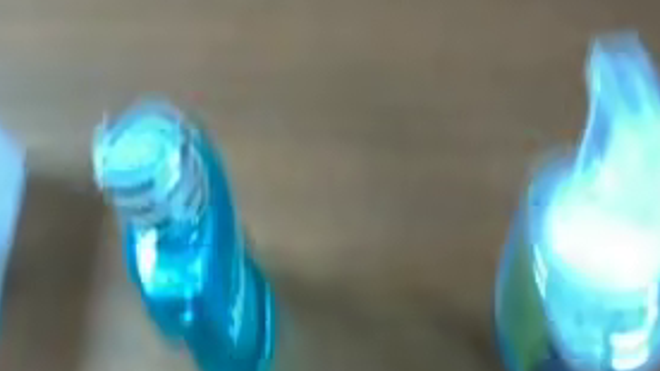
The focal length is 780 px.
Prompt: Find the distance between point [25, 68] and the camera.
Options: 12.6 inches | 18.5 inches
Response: 18.5 inches

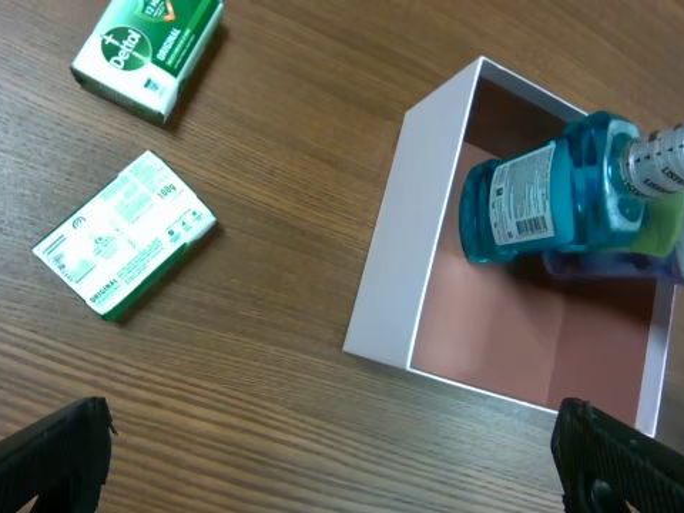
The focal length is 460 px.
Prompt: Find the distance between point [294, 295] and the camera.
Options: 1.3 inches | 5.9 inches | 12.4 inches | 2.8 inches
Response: 12.4 inches

